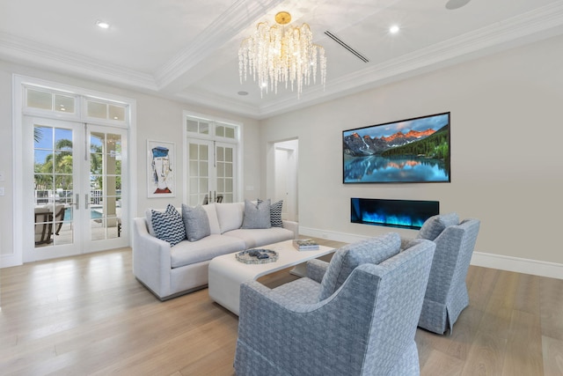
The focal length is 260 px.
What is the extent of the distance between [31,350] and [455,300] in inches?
125

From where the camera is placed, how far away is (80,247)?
4.25 meters

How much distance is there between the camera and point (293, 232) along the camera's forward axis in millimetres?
4195

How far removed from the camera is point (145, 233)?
2951mm

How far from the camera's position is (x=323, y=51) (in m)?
3.05

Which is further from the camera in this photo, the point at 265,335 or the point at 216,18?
the point at 216,18

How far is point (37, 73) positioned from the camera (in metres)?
3.78

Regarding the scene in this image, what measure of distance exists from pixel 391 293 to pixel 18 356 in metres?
2.42

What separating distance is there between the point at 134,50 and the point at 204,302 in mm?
3531

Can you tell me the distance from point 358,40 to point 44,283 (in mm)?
4797

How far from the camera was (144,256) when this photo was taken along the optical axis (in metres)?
2.84

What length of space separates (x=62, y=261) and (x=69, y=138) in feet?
6.22

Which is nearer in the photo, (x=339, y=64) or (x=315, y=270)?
(x=315, y=270)

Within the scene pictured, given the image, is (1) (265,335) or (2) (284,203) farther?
(2) (284,203)

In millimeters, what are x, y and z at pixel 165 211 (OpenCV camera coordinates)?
(-1383, 284, 3127)

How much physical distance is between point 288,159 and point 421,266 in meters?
6.94

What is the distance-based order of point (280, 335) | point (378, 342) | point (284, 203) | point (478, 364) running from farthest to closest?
point (284, 203) > point (478, 364) > point (280, 335) > point (378, 342)

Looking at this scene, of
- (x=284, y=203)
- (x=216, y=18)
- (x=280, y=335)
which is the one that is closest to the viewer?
(x=280, y=335)

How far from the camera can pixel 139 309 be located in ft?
7.88

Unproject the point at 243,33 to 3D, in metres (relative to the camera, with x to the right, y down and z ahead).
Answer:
(-0.44, -1.77, 3.01)

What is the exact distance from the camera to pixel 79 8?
9.24ft

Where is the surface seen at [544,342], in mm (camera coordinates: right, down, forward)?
(1912, 1117, 1898)

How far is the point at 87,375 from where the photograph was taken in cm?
158
